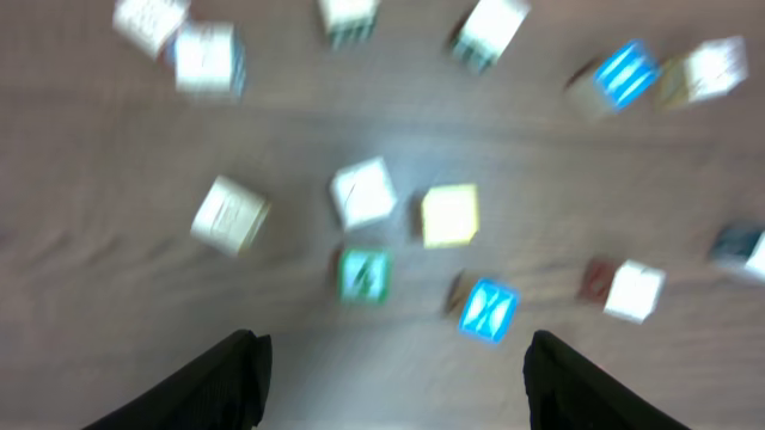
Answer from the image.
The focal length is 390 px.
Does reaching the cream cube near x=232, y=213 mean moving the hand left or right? left
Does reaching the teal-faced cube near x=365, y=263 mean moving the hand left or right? left
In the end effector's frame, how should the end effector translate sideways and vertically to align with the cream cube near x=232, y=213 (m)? left: 0.087 m, then down: 0.025 m
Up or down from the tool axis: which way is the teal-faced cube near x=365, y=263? down
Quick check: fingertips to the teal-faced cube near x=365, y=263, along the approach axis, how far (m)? 0.126 m
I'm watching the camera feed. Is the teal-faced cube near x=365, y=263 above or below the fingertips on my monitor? above
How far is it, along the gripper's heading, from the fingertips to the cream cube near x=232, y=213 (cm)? 13.1 cm
